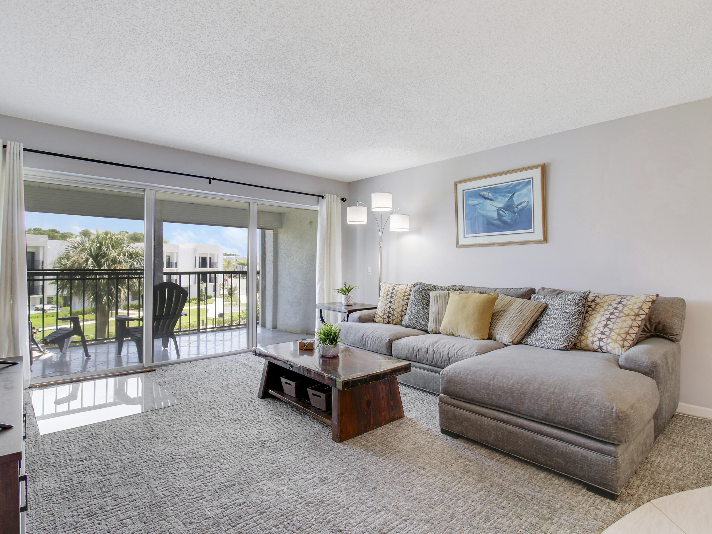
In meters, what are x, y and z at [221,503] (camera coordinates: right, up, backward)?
(-0.62, -1.09, -1.73)

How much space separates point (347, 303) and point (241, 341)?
56.2 inches

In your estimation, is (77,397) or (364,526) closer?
(364,526)

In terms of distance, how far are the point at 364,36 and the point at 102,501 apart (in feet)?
8.75

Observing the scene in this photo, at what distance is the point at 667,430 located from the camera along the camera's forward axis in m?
2.54

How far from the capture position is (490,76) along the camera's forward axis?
251 cm

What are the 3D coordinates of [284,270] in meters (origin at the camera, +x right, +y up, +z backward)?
(-0.97, -0.05, -5.14)

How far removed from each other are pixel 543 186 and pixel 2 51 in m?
4.16

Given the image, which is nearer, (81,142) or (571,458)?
(571,458)

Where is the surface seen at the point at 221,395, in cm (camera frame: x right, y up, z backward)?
(-112, -107, -313)

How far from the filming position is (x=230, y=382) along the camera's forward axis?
350cm

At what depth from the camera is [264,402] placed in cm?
299

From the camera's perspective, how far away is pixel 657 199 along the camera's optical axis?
3.00 meters

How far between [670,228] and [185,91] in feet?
12.5

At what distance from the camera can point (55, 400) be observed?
300 centimetres

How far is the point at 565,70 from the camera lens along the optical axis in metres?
2.44

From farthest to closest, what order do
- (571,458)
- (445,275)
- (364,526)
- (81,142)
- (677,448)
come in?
1. (445,275)
2. (81,142)
3. (677,448)
4. (571,458)
5. (364,526)

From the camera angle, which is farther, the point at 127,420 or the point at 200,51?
the point at 127,420

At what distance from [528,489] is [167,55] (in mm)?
3099

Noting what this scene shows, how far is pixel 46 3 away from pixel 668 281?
432cm

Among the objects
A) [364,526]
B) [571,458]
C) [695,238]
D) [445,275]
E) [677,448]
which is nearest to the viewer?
[364,526]

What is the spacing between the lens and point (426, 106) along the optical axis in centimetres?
297

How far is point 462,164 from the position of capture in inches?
169
